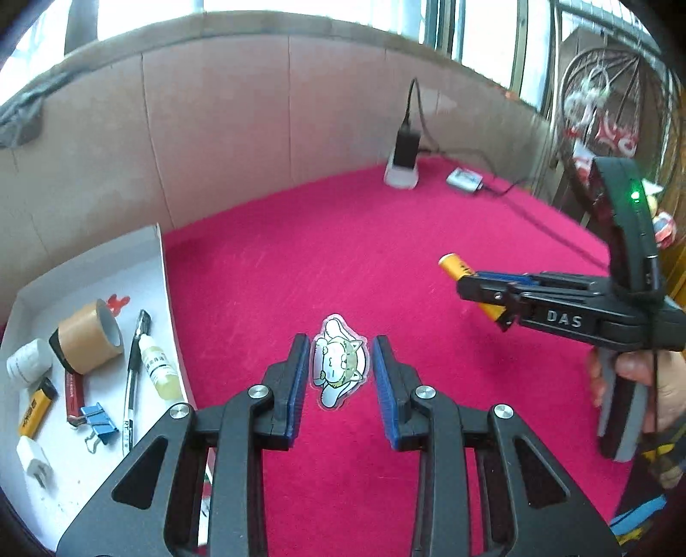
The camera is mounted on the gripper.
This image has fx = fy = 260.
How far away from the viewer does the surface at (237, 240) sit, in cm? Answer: The camera is 29.2 centimetres from the surface at (237, 240).
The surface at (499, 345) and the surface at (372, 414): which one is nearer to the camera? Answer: The surface at (372, 414) is closer.
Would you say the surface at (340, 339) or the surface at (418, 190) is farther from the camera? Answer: It would be the surface at (418, 190).
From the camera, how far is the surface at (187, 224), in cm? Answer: 31.8 centimetres from the camera.
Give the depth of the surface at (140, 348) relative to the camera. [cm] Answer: It's 16.0 centimetres away.
